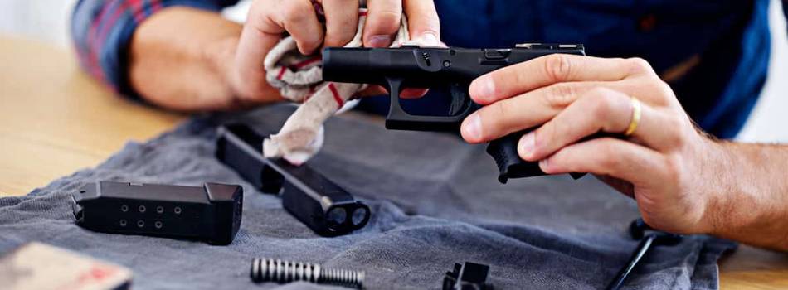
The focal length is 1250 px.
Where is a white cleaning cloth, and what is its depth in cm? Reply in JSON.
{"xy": [309, 94], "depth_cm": 78.8}
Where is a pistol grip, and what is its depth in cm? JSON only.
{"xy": [514, 160], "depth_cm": 70.3}
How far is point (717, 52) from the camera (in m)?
1.035
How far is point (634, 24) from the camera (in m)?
0.980
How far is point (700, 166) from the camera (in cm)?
72.5
